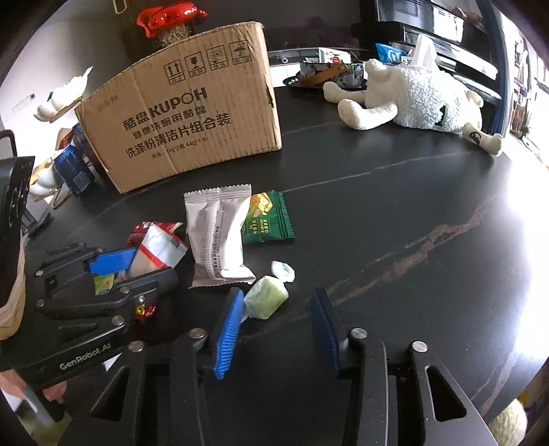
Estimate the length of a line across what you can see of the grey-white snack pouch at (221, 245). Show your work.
Physical size ≈ 6.4 cm
Edges: (217, 187), (224, 283)
Size in the image = √((224 − 217)² + (283 − 187)²) = 96 px
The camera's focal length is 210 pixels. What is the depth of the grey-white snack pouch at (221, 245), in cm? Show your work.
Distance from the camera = focal length × physical size / size in the image = 210 × 6.4 / 96 = 14.0 cm
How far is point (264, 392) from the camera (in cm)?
9.7
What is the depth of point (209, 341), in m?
0.07
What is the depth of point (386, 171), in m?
0.19
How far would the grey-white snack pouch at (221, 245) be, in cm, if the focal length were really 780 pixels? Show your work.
Distance from the camera = focal length × physical size / size in the image = 780 × 6.4 / 96 = 52.0 cm
